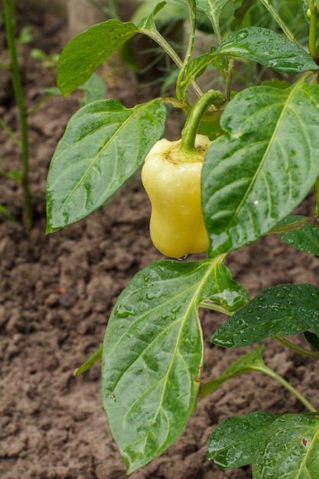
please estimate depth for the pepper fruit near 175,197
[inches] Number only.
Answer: 26.5
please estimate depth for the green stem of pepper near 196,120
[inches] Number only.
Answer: 26.1
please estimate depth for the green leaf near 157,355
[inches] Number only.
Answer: 25.8
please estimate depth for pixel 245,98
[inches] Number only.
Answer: 23.9
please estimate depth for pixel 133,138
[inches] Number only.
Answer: 25.6
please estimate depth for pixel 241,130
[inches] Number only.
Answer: 23.4
